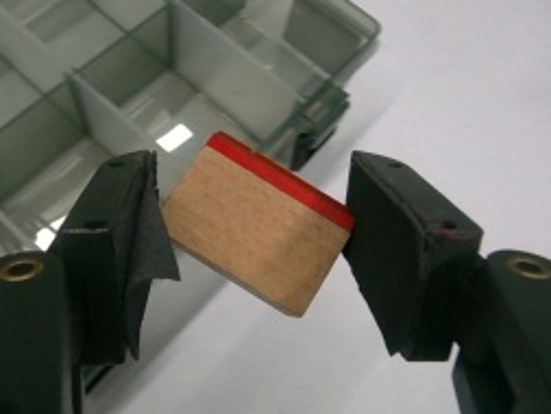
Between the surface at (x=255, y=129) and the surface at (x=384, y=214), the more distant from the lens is the surface at (x=255, y=129).
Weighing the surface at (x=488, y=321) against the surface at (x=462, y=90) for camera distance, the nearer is the surface at (x=488, y=321).
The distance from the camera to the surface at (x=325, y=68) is 22 cm.
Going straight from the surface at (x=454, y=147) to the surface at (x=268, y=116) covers 9 cm.
